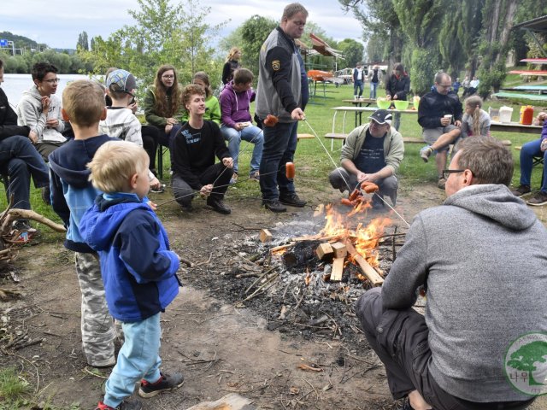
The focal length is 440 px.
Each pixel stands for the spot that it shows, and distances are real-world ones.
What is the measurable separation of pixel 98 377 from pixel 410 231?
2.23 meters

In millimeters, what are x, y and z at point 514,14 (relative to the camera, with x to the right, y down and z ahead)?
(13440, -10633, 24375)

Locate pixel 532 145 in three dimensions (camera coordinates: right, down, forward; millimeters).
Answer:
(4491, -1028, 7582)

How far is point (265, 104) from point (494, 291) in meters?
4.63

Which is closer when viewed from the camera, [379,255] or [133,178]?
[133,178]

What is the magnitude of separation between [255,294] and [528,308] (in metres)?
2.41

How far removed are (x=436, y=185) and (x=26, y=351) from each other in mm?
6786

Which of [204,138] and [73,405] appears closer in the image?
[73,405]

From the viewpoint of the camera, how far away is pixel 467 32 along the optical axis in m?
27.0

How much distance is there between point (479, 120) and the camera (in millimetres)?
8094

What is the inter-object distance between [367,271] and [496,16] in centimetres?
2661

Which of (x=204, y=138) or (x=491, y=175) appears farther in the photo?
(x=204, y=138)

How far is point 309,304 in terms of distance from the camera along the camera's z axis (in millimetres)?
3719

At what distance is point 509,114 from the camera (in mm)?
10062

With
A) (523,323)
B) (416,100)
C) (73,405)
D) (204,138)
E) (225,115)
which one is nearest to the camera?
(523,323)

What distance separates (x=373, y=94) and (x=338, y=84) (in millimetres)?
17915

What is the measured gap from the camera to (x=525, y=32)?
84.4 ft

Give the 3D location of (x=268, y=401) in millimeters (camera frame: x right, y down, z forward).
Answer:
(-29, 1199, 2676)

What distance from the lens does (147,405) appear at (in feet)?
8.75

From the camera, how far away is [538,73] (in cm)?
1734

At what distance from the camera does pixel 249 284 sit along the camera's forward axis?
404cm

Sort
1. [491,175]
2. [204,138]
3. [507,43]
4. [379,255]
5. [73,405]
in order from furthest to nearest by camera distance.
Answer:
[507,43] → [204,138] → [379,255] → [73,405] → [491,175]

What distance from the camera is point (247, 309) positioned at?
3709 millimetres
